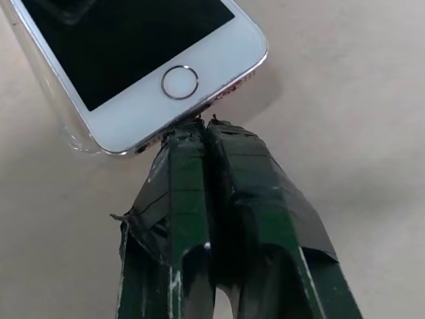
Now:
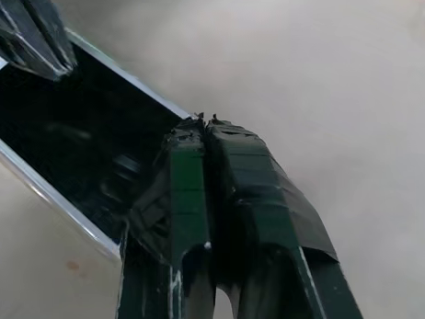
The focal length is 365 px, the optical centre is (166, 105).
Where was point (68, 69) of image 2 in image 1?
moved
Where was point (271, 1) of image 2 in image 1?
out of view
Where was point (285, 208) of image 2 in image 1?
on the gripper
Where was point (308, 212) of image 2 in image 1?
on the gripper
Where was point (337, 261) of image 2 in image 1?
on the gripper
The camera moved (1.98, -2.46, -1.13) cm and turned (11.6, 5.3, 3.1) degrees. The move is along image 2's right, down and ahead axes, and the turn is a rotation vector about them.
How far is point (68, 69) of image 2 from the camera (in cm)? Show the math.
Same point in image 1: it moved, so can't triangulate
Depth ≈ 11.5 cm
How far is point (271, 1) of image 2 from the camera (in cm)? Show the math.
Same point in image 1: out of view, so can't triangulate
Depth ≈ 18.5 cm
